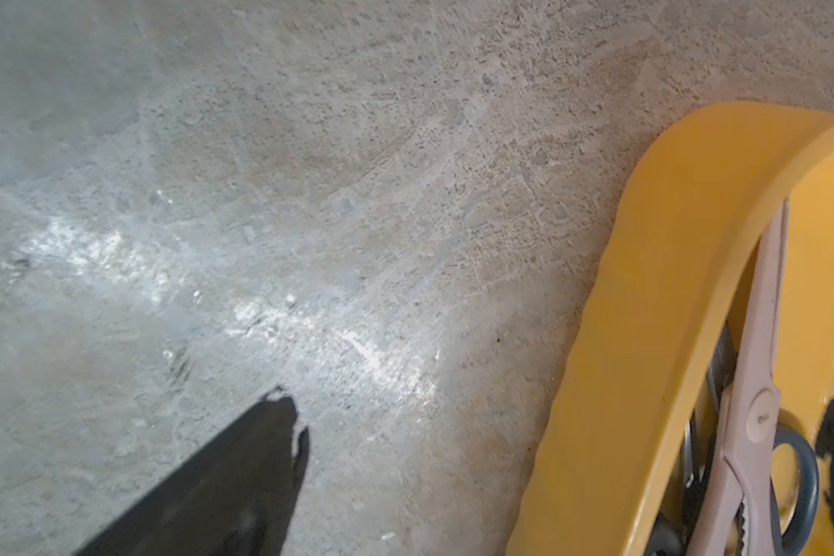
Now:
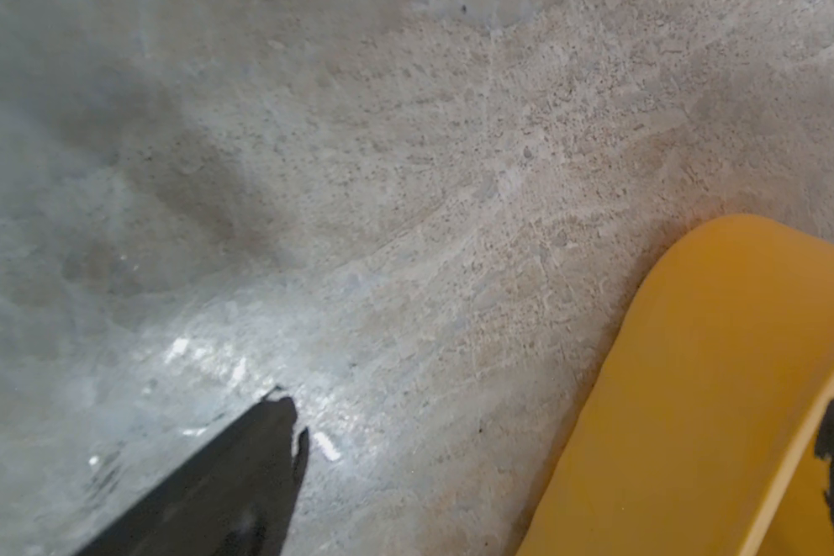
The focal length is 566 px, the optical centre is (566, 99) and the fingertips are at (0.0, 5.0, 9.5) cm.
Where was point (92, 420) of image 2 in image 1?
[161, 322]
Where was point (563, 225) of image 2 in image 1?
[540, 144]
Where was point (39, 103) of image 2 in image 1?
[76, 80]
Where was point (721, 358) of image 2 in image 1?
[690, 241]
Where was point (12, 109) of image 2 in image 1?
[59, 87]
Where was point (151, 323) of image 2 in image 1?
[189, 245]
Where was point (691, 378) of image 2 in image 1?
[668, 266]
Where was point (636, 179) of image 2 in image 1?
[611, 94]
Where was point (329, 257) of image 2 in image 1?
[321, 185]
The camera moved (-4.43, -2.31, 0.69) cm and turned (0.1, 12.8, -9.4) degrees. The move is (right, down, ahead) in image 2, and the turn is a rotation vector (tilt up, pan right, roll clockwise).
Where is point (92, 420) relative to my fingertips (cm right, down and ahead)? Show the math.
Same point in image 1: (161, 322)
Lens distortion: small
Without the rotation = (161, 322) rotated by (-0.1, -12.8, 9.4) degrees = (-114, 278)
Disparity in x = -114 - 92 = -206 px
Pixels from centre = -114 - 566 = -680 px
Depth = (focal length * move right - pixels from centre * move ahead) / disparity = (566 * (-4.43) - (-680) * 0.69) / (-206) = (-2507.38 - (-469.2)) / (-206) = -2038.18 / (-206) = 9.9 cm
Right of the camera: about -8.3 cm
Down from the camera: about 5.3 cm
From the fingertips = (right, down, depth) - fingertips = (-8.3, 5.3, 9.9) - (0.0, 5.0, 9.5) = (-8.3, 0.3, 0.4) cm
Between the fingers? no
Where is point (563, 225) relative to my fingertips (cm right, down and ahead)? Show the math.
Same point in image 1: (540, 144)
Lens distortion: small
Without the rotation = (540, 144) rotated by (-0.1, -12.8, 9.4) degrees = (403, 131)
Disparity in x = 403 - 563 = -160 px
Pixels from centre = 403 - 566 = -163 px
Depth = (focal length * move right - pixels from centre * move ahead) / disparity = (566 * (-4.43) - (-163) * 0.69) / (-160) = (-2507.38 - (-112.47)) / (-160) = -2394.91 / (-160) = 15.0 cm
Right of the camera: about -0.1 cm
Down from the camera: about 3.1 cm
From the fingertips = (right, down, depth) - fingertips = (-0.1, 3.1, 15.0) - (0.0, 5.0, 9.5) = (-0.1, -1.9, 5.5) cm
Between the fingers? no
